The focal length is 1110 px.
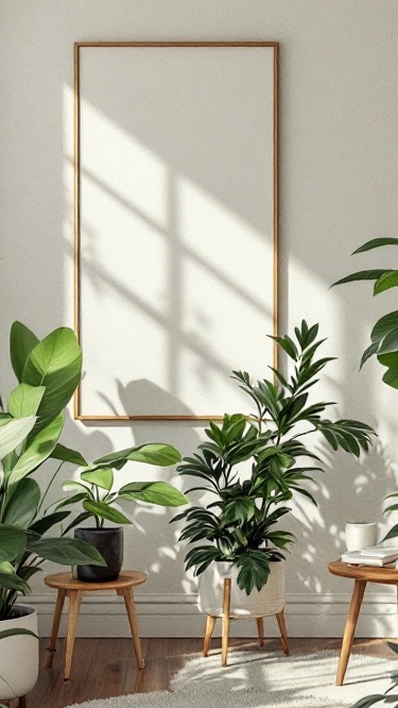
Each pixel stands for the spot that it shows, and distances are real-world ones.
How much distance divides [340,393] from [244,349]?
451 mm

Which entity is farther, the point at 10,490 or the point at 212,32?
the point at 212,32

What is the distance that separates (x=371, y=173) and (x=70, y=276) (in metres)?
1.35

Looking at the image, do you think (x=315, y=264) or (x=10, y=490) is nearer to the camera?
(x=10, y=490)

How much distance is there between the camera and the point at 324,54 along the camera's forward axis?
4.75 meters

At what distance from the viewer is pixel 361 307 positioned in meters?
4.74

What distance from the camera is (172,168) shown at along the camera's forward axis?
15.5ft

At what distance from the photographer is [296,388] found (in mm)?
4411

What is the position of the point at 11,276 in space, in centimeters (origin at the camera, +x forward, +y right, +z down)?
(473, -80, -33)

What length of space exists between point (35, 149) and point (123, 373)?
1019mm

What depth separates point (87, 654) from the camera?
4.39 metres

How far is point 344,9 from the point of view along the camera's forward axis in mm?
4751

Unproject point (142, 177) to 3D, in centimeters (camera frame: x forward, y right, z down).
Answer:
(472, -24, -74)

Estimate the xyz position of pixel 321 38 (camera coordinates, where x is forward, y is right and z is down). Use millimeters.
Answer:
(4750, 513, -1321)

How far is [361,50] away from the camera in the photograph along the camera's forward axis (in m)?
4.75

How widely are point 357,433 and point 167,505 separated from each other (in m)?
0.85

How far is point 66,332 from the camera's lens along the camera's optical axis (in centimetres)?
375

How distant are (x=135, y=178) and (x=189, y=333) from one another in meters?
0.69

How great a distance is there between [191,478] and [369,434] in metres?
0.78

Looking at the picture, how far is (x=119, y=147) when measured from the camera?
4724 millimetres
